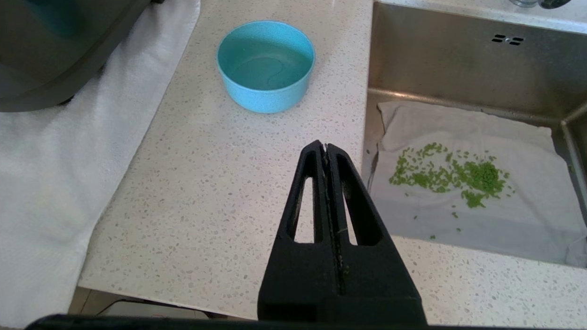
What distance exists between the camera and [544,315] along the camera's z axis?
27.4 cm

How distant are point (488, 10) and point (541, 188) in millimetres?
358

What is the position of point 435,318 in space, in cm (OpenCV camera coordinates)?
(12.7, 13.8, 27.0)

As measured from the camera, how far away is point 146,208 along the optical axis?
0.317m

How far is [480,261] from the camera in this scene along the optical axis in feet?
0.965

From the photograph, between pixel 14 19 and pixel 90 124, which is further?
pixel 90 124

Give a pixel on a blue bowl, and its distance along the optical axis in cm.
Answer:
(266,65), 39.8 cm

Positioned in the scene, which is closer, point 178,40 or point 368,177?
point 178,40

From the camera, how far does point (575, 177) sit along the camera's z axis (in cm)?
62.2

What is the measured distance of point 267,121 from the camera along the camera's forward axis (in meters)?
0.370

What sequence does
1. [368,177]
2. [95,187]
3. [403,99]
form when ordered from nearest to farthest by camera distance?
1. [95,187]
2. [368,177]
3. [403,99]

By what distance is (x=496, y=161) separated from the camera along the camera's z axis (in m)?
0.607

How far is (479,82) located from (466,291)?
1.616 feet

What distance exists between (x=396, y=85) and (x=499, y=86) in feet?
0.668

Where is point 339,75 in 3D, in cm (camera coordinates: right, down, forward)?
(6.1, -12.0, 41.0)

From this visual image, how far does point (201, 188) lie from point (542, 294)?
34.9 cm

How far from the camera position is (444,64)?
59.2 centimetres

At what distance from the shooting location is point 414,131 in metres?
0.626
